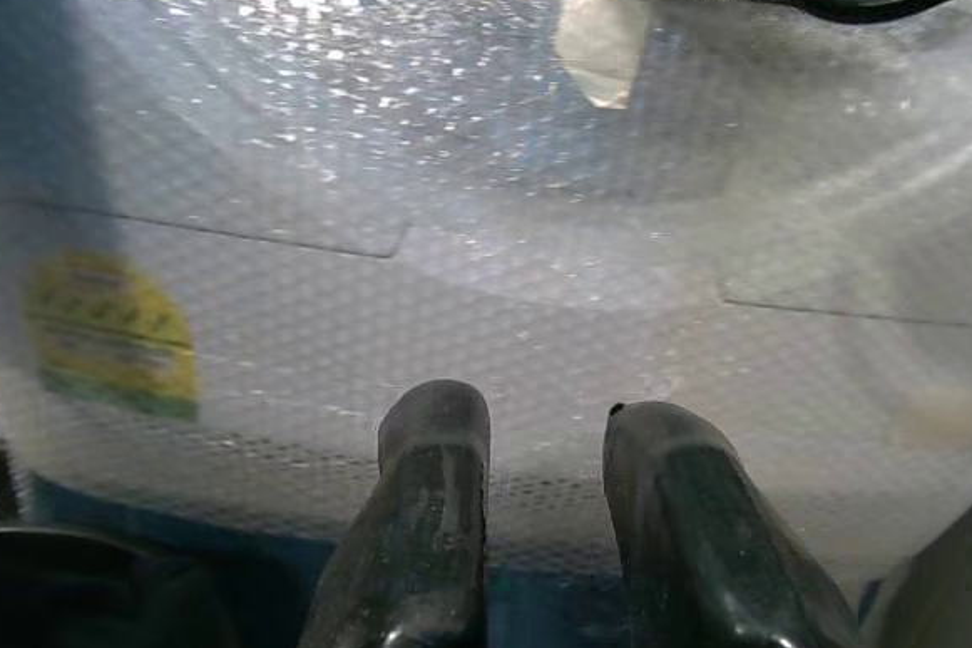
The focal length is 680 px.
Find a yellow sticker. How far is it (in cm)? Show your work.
Pixel: (112, 342)
Edges: (27, 310), (193, 349)
Size in pixels = sqrt((193 - 27)^2 + (349 - 310)^2) = 171 px
Actual size ≈ 7.8 cm
Distance from the camera = focal length * actual size / size in pixels = 680 * 7.8 / 171 = 31.0 cm
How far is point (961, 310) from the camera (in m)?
0.305
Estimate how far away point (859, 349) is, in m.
0.309
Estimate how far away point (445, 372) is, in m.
0.303
